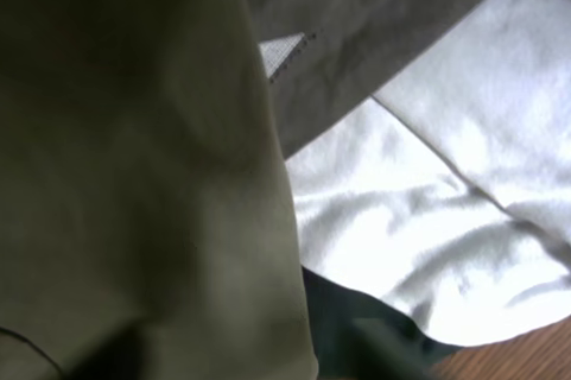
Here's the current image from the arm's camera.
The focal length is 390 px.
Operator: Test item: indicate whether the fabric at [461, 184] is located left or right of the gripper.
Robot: Right
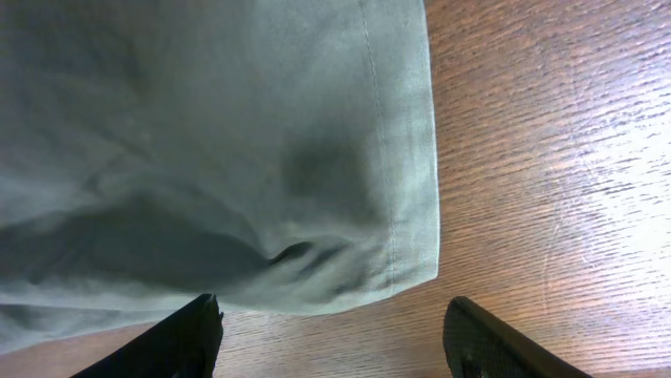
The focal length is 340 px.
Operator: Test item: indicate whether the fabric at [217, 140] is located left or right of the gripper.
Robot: Left
